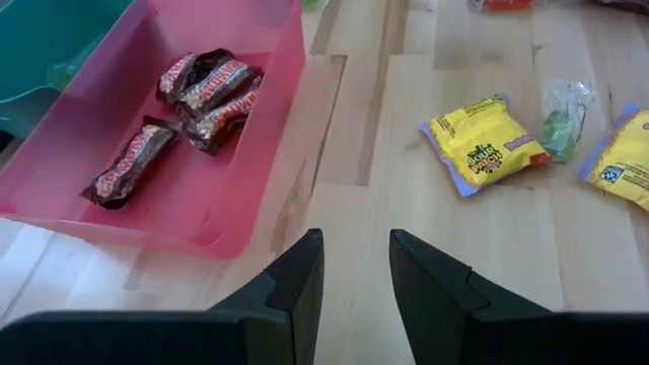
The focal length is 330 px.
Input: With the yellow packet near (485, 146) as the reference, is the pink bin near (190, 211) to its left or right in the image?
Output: Left
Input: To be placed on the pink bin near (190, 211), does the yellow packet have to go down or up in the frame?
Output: Down
